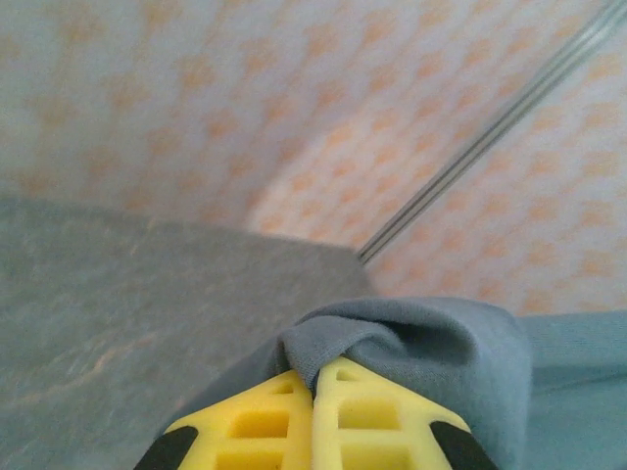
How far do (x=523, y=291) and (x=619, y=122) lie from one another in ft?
1.153

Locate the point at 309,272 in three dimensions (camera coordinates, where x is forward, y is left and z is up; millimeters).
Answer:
(866, -1, -82)

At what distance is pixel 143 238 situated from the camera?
656mm

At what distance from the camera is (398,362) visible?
0.086 m

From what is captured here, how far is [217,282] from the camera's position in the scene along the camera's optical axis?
0.689 meters

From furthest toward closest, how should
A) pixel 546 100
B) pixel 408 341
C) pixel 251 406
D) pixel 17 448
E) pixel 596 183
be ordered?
pixel 546 100
pixel 596 183
pixel 17 448
pixel 408 341
pixel 251 406

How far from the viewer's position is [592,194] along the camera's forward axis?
2.322 ft

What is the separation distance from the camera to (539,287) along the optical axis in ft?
2.486

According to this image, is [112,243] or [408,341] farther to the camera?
[112,243]

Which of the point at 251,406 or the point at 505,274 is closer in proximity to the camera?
the point at 251,406

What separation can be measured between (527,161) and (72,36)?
818 mm

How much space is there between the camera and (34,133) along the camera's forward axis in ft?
1.685

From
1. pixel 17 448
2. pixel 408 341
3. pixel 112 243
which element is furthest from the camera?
pixel 112 243

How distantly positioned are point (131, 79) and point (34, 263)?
281mm

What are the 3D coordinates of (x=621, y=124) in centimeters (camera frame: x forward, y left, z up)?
(68.5, -56.1, 19.9)

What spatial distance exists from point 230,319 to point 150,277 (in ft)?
0.483

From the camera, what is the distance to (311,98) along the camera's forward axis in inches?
24.88

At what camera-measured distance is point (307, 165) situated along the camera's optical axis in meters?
0.752

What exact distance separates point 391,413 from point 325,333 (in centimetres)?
2.6

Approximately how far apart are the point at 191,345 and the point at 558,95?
83.4 cm

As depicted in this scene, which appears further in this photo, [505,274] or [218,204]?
[505,274]

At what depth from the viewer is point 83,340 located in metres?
0.492

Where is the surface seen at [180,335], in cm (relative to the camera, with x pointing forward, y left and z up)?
(57.6, 19.2, -14.9)
